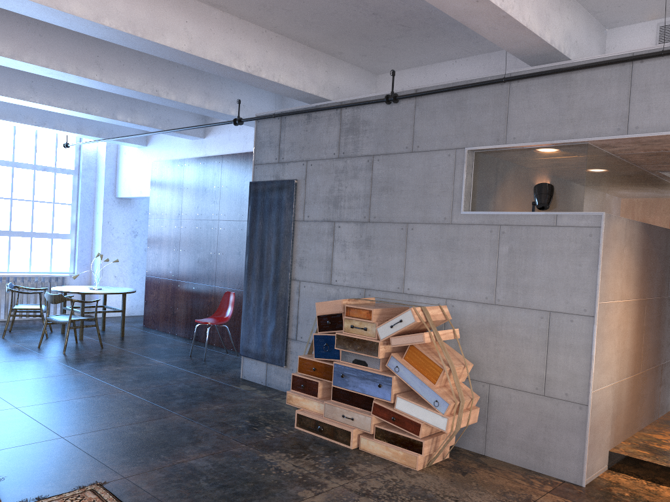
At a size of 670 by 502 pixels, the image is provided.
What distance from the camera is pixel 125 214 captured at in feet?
40.1

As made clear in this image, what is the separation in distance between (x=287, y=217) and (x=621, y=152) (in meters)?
3.64

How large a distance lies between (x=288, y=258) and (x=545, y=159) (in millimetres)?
3180

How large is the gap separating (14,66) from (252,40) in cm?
261

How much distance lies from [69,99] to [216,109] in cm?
228

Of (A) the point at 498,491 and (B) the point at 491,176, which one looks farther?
(B) the point at 491,176

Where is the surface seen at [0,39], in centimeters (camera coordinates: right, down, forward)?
(-361, -226, 583)

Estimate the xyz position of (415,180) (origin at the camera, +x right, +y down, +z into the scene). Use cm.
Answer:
(54, -81, 565)

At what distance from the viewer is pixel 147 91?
7013mm

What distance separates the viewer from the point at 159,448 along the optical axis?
4.80m

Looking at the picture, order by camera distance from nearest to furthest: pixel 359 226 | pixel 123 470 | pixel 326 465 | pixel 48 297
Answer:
pixel 123 470 → pixel 326 465 → pixel 359 226 → pixel 48 297

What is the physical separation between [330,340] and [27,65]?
4319 mm

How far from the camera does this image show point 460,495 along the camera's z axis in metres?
4.22

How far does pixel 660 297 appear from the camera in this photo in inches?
230

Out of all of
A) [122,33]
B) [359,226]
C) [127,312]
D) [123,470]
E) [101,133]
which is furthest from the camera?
[127,312]

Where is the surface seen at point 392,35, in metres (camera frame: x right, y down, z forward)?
(0.34, -2.36, 5.98)

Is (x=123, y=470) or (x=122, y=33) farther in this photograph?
(x=122, y=33)

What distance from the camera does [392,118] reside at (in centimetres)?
586

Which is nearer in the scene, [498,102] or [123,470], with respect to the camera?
[123,470]

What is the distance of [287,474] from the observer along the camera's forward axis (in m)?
4.41

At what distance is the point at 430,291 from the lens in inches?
217

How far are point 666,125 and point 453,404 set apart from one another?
8.48 feet

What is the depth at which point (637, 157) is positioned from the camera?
5167 mm
